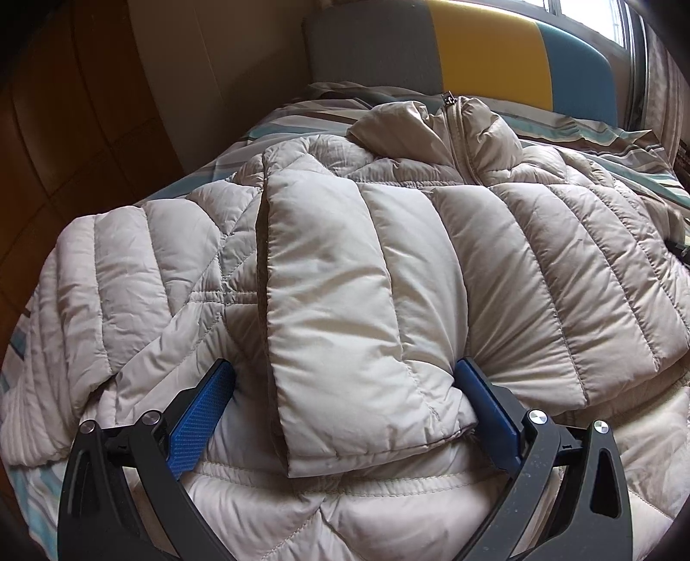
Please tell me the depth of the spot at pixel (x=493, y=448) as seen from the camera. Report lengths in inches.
Its depth is about 2.6 inches.

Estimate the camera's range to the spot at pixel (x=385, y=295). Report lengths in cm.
The depth is 8.3 centimetres.

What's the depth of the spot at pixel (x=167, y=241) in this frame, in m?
It's about 0.129 metres away.

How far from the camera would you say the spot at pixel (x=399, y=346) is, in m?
Looks like 0.080 metres.

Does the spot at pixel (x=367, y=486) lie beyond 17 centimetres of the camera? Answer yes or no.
No

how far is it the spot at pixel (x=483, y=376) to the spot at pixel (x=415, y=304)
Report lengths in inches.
It's about 1.5 inches.

